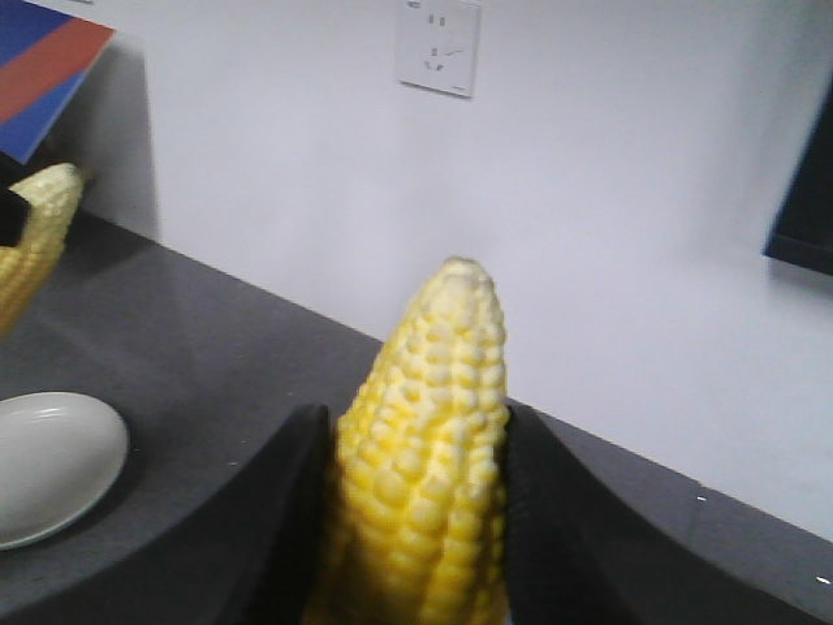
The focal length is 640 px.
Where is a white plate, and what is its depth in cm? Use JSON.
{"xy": [61, 439], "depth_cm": 69.4}
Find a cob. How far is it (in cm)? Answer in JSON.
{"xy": [411, 554], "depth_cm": 10.0}
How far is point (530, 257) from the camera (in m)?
0.715
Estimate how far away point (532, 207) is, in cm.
68.6
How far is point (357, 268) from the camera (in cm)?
86.3
